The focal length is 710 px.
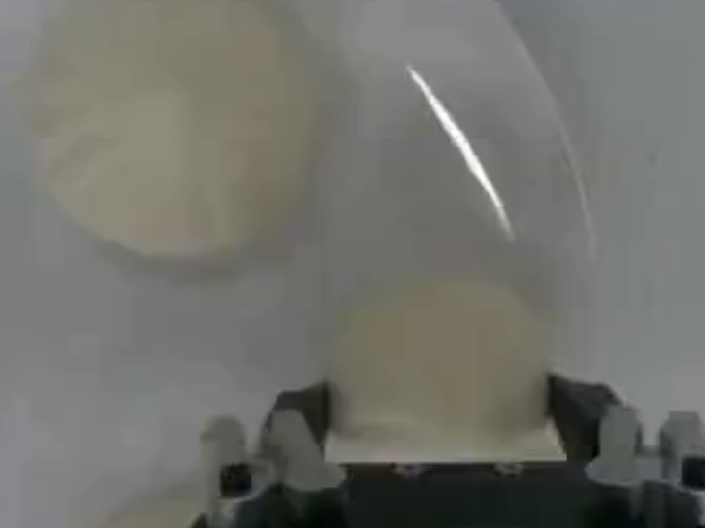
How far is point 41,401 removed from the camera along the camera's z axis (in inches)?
8.74

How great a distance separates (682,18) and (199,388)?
22.9 cm

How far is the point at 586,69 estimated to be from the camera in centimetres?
25.9

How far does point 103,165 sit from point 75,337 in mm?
53

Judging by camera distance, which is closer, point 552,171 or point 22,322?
point 22,322

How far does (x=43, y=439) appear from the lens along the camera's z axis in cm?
22.3

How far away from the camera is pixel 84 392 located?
225 mm

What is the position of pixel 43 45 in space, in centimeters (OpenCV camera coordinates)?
(-8.8, -6.2, 20.6)

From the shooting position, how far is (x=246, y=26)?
0.219 meters

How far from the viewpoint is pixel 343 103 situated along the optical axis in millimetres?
234

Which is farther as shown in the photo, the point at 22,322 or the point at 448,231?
the point at 448,231

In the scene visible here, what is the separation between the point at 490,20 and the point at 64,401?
0.599ft

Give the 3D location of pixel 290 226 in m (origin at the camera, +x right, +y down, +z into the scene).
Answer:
(-0.020, -0.012, 0.235)

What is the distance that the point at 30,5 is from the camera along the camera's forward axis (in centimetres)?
20.3

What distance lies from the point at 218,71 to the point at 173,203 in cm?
4.3

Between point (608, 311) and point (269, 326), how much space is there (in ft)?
0.429

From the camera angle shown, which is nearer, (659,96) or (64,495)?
(64,495)

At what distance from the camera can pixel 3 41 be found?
203mm

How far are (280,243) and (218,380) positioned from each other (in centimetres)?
4.9

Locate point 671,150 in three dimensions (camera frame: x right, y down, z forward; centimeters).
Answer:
(12.8, -4.6, 27.0)

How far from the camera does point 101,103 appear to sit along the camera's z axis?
0.696 feet
